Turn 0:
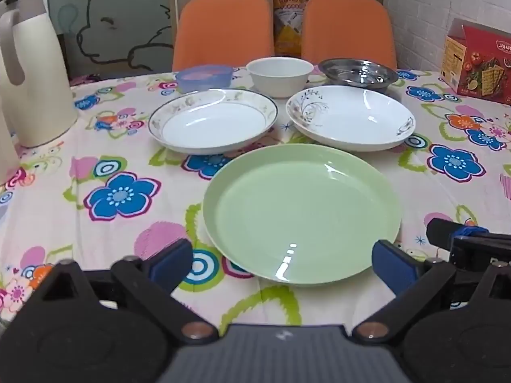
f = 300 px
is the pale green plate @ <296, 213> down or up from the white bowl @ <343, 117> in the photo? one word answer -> down
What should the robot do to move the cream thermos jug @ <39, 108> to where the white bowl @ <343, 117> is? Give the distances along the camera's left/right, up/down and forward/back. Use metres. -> right: 0.482, down: 0.019, forward: 0.097
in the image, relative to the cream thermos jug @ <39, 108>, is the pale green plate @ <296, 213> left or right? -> right
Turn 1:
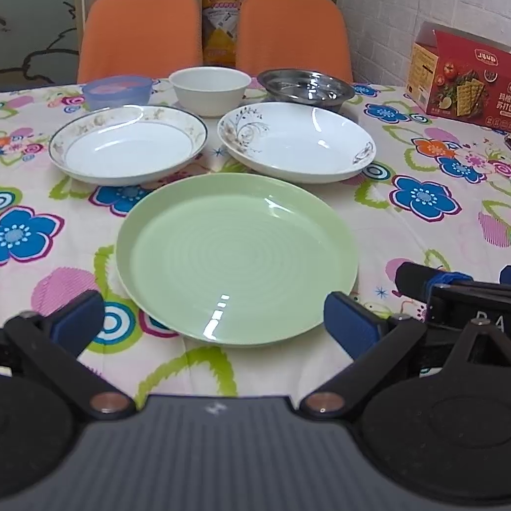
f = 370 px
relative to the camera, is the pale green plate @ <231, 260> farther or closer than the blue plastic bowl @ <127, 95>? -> closer
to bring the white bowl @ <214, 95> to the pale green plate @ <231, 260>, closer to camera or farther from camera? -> closer
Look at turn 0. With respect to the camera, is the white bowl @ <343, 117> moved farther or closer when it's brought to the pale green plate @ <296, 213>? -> closer
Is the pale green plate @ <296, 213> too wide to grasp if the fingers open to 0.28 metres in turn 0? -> No.
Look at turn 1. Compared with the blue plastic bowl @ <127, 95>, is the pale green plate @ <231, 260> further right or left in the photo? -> right
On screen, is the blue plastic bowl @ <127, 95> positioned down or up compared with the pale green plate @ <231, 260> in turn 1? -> up
